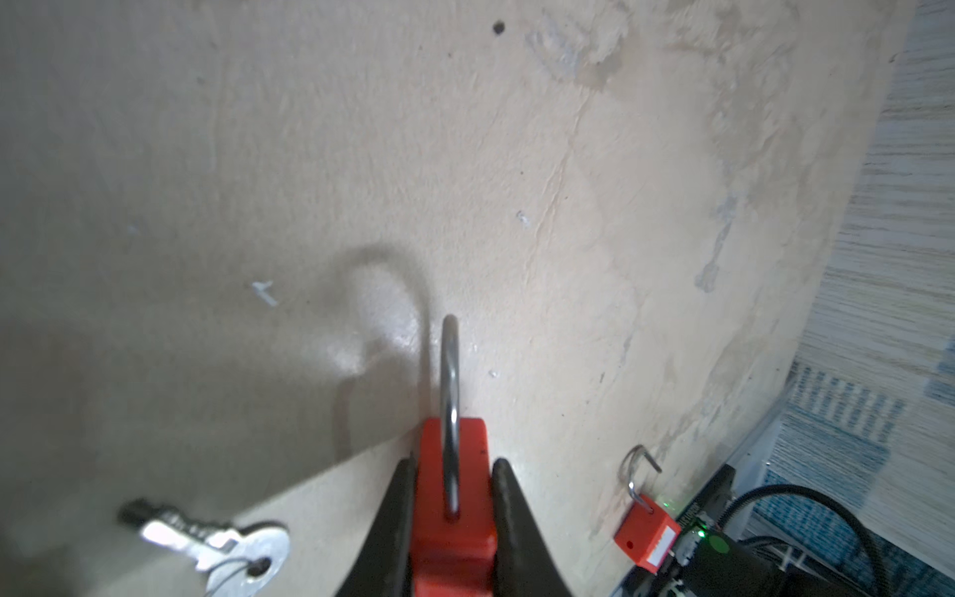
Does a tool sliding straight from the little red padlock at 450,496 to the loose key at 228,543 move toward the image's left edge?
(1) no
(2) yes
(2)
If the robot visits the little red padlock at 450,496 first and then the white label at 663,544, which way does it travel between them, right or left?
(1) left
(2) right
(2)
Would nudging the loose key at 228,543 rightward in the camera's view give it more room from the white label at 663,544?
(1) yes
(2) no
(2)
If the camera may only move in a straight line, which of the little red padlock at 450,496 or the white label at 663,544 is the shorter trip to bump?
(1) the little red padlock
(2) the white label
(1)
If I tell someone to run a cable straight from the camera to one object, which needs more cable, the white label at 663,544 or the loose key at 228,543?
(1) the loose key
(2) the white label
(2)
